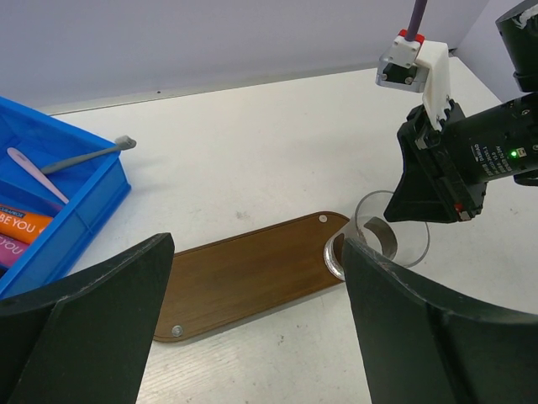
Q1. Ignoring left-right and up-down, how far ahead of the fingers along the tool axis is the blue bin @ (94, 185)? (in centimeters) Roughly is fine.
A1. About 17 centimeters.

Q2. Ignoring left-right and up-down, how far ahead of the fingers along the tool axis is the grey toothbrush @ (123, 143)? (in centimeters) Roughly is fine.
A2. About 21 centimeters.

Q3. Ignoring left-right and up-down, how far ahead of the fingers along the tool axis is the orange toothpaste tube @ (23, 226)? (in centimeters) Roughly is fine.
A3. About 14 centimeters.

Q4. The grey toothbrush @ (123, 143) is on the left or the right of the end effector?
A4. Left.

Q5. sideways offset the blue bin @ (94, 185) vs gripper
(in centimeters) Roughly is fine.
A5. Left 20 centimeters.

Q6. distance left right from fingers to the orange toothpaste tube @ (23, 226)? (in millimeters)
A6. Left 293 millimeters.

